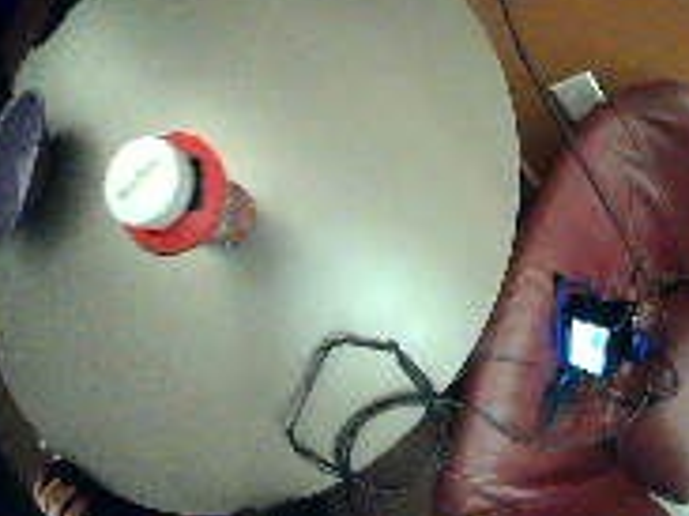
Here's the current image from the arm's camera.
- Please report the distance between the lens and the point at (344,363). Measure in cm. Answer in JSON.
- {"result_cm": 29.8}
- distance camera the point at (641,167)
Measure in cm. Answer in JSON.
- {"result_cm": 26.8}
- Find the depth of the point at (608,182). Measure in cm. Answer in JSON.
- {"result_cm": 28.9}
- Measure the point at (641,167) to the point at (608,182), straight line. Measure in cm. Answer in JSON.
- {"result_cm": 8.1}
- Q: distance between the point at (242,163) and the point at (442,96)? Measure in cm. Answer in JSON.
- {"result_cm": 24.4}
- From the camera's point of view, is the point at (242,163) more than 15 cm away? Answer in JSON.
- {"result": true}
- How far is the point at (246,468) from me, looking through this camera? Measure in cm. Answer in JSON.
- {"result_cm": 28.0}
